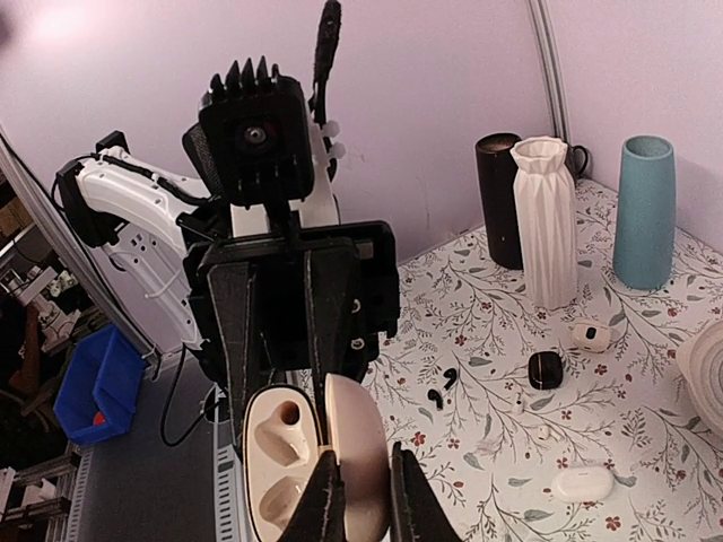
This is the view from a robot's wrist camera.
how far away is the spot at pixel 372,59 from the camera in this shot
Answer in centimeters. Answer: 59.3 centimeters
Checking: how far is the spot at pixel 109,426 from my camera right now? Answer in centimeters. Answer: 56.6 centimeters
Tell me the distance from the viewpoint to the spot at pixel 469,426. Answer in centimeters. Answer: 43.2 centimeters
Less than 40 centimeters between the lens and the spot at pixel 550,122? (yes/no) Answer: no
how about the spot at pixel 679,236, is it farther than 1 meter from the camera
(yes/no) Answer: no
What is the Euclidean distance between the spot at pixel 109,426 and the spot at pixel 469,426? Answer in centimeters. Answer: 62.3 centimeters
